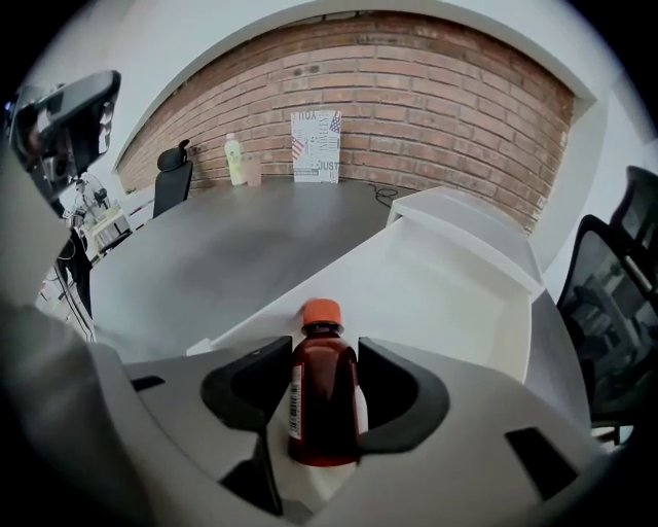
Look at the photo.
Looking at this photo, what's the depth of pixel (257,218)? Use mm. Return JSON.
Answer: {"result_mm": 342}
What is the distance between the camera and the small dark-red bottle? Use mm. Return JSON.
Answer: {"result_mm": 66}
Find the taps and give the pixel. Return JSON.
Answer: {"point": null}
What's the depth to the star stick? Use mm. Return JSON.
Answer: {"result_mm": null}
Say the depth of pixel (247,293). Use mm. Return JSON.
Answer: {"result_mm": 183}
